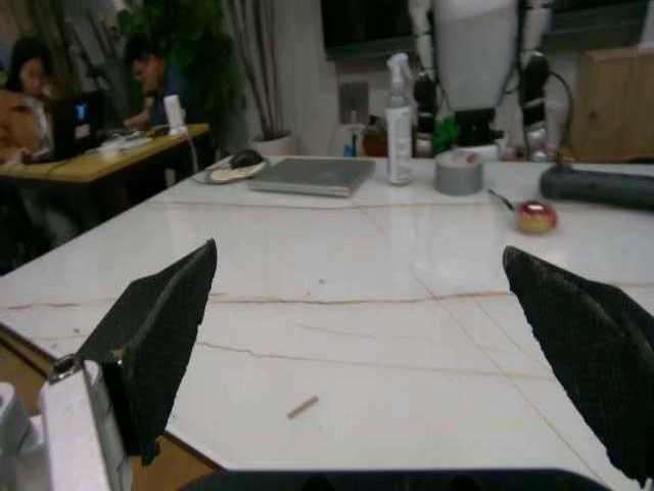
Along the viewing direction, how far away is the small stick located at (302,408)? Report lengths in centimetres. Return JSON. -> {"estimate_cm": 35.6}
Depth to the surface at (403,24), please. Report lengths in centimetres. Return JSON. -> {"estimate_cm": 220.0}
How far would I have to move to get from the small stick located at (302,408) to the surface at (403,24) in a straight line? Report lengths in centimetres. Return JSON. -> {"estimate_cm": 229.0}
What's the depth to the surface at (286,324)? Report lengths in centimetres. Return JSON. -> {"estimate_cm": 46.4}
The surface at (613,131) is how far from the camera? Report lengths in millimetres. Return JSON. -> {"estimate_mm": 1720}
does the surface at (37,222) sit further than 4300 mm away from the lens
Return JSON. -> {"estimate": false}
